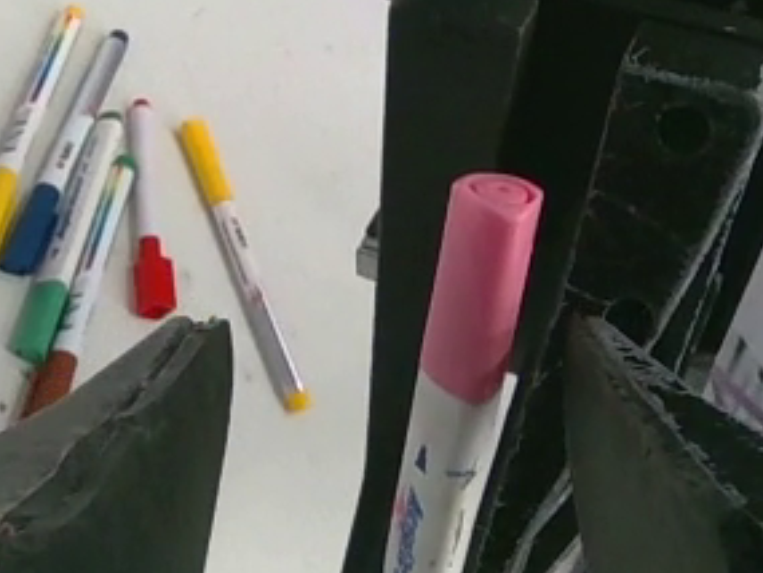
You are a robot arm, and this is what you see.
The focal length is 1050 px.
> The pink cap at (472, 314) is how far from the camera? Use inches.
5.5in
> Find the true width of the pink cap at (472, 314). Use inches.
0.5in
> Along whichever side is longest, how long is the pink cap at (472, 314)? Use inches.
1.2in
